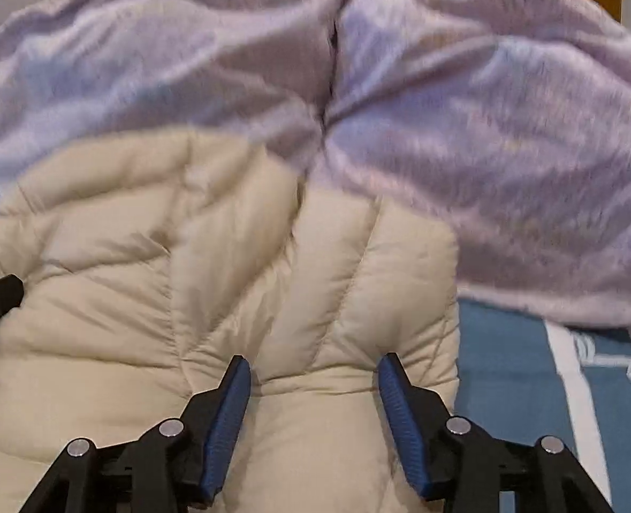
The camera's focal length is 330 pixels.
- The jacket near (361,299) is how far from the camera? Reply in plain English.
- The range from the camera to the jacket near (361,299) is 117 millimetres.
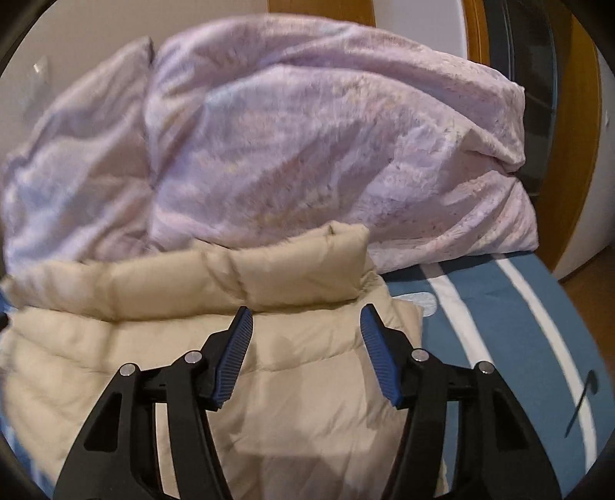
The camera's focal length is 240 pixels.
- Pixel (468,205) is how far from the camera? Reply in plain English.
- The range from the camera to pixel (468,205) is 201 millimetres.
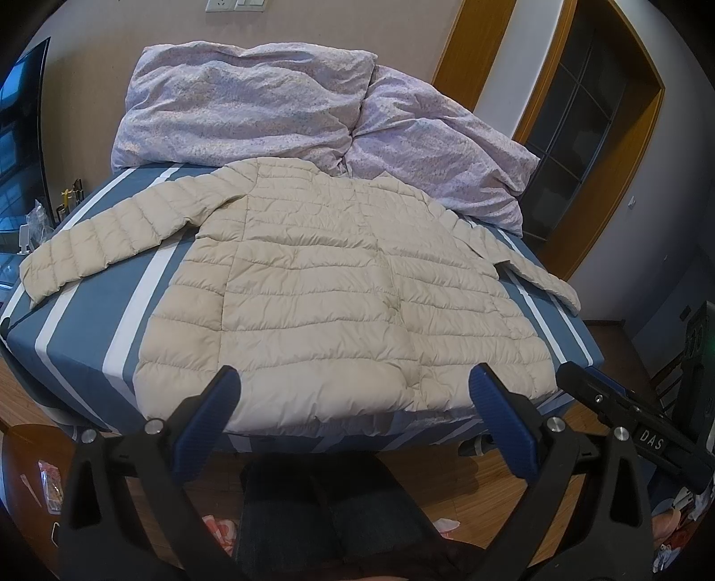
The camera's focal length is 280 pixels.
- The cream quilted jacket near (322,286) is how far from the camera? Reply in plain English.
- The range from the camera to the cream quilted jacket near (322,286) is 319 millimetres.
